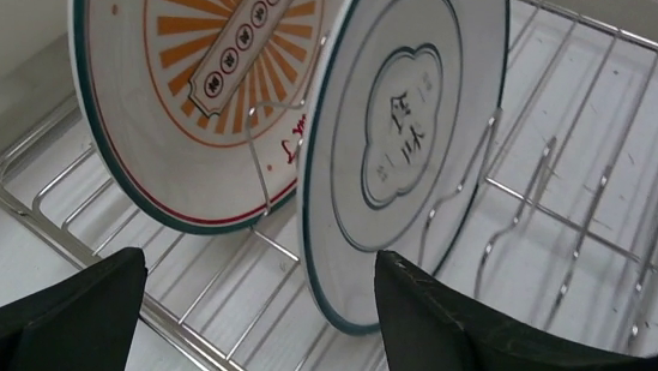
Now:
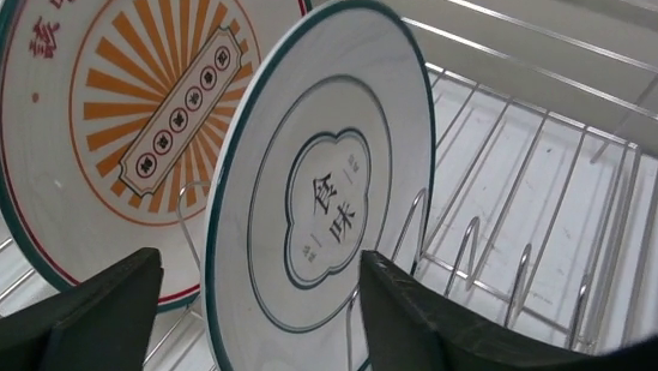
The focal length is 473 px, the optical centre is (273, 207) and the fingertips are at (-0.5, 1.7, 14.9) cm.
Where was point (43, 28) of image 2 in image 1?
out of view
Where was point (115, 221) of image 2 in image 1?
[185, 141]
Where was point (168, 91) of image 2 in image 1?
[235, 6]
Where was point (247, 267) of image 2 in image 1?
[329, 185]
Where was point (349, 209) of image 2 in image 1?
[420, 130]
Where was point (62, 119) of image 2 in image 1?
[138, 33]
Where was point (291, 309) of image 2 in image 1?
[364, 228]
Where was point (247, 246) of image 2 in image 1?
[330, 164]
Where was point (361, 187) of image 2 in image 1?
[432, 108]
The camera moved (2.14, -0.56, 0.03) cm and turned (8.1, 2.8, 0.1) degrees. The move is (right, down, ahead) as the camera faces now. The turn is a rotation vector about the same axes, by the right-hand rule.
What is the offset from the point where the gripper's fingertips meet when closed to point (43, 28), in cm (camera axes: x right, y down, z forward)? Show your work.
Same point in image 1: out of view, so can't triangulate
Depth by eye ~ 15.7 cm
Right of the camera = (x - centre x) * depth / focal length = (43 - 273) * 15.7 / 473 = -7.6 cm
Down from the camera = (y - centre y) * depth / focal length = (28 - 207) * 15.7 / 473 = -5.9 cm
Offset = (right, down, depth) - fingertips = (-7.6, -5.9, 15.7) - (-0.5, 1.7, 14.9) = (-7.1, -7.6, 0.8) cm
Would closing now pinch that exact spot? no
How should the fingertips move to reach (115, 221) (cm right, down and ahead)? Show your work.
Same point in image 1: (185, 141)
Lens distortion: small
Corrected for the turn = (185, 141) rotated by (-8.1, -2.8, -0.1) degrees = (162, 208)
Disparity in x = 162 - 115 = 47 px
Pixels from centre = 162 - 273 = -111 px
Depth = (focal length * move right - pixels from centre * move ahead) / disparity = (473 * 2.14 - (-111) * 0.03) / 47 = (1012.22 - (-3.33)) / 47 = 1015.55 / 47 = 21.6 cm
Right of the camera = (x - centre x) * depth / focal length = (115 - 273) * 21.6 / 473 = -7.2 cm
Down from the camera = (y - centre y) * depth / focal length = (221 - 207) * 21.6 / 473 = 0.6 cm
Offset = (right, down, depth) - fingertips = (-7.2, 0.6, 21.6) - (-0.5, 1.7, 14.9) = (-6.7, -1.1, 6.7) cm
Would closing now pinch that exact spot? no
